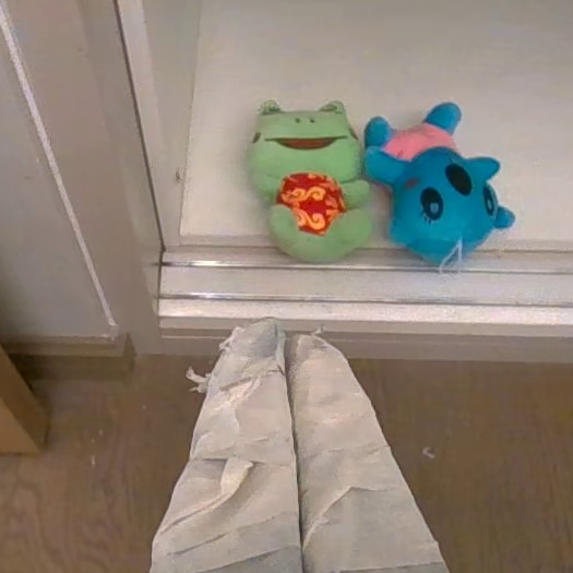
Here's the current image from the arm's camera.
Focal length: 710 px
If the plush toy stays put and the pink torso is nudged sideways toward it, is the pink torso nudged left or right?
Left.
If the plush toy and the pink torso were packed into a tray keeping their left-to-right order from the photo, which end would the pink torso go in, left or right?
Right.
